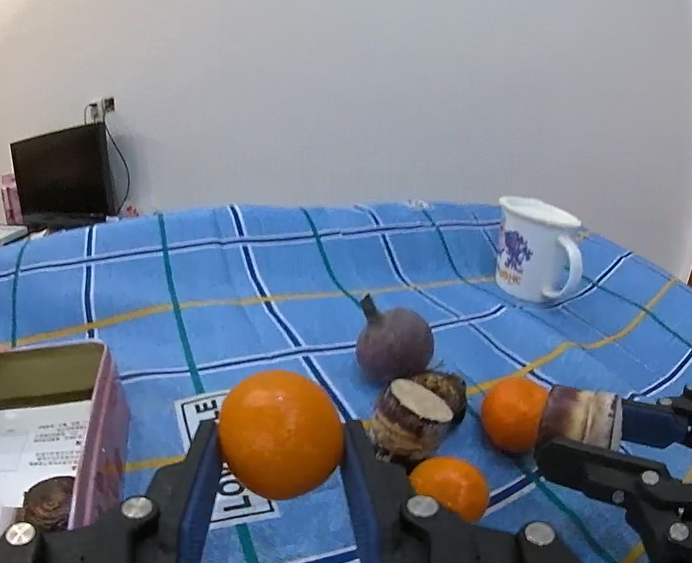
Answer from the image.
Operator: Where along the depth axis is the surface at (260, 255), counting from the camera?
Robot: approx. 0.385 metres
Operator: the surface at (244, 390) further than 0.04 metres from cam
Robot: yes
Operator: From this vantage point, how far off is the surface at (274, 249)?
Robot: approx. 0.393 metres
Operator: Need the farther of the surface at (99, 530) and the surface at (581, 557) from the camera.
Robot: the surface at (581, 557)
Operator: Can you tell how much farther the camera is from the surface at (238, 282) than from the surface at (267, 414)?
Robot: approx. 0.256 metres
